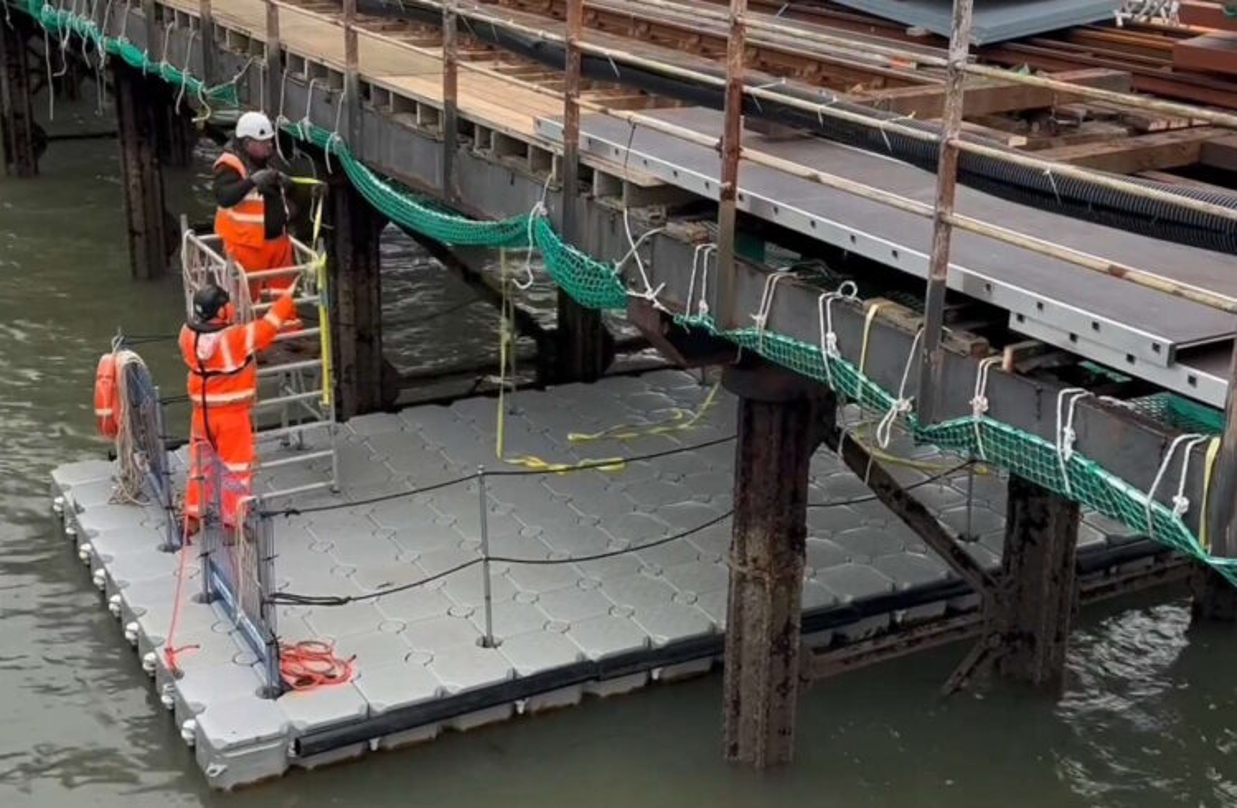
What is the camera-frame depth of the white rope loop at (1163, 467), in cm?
585.5
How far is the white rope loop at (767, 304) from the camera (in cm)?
800.0
